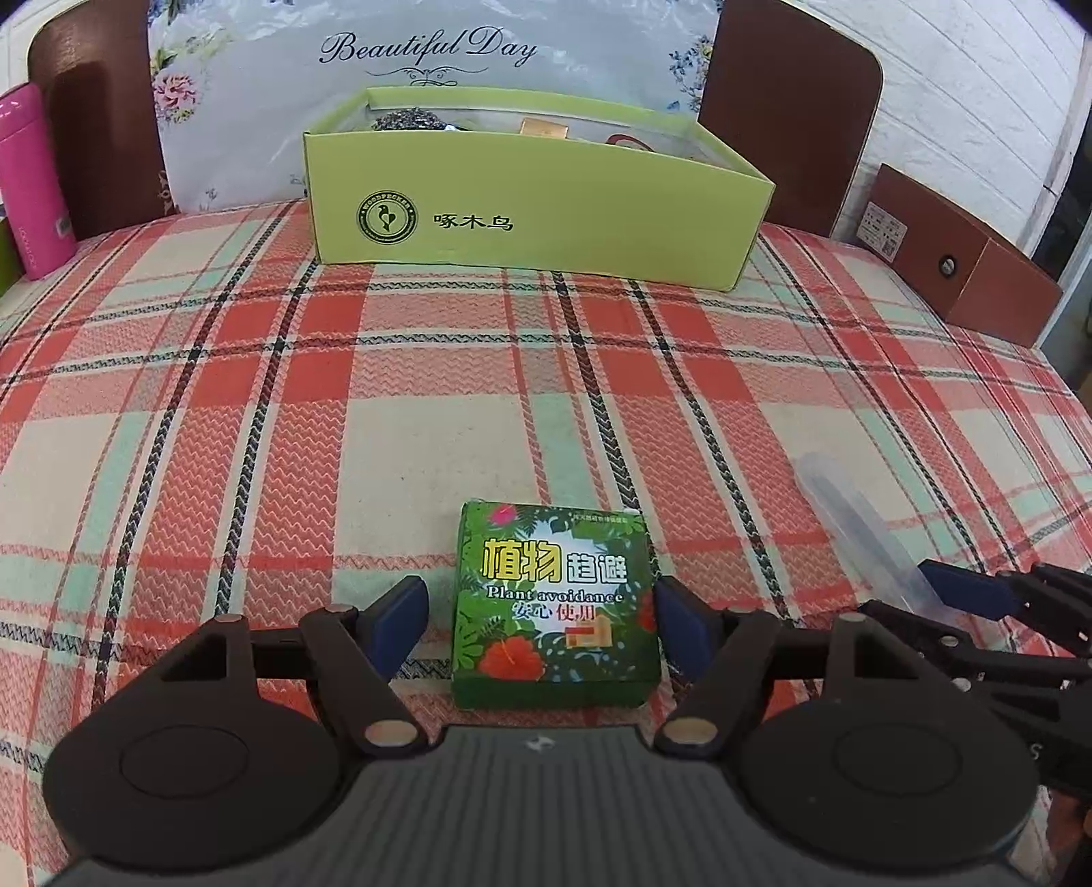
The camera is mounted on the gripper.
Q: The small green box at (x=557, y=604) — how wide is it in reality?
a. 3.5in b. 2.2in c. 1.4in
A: b
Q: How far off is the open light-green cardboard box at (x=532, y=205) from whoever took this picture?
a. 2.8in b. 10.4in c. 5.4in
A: b
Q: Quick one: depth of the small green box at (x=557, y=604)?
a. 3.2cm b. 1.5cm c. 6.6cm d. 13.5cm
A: d
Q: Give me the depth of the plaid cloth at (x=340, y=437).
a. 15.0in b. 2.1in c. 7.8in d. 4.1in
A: c
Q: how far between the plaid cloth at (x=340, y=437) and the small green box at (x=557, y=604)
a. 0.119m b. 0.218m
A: a
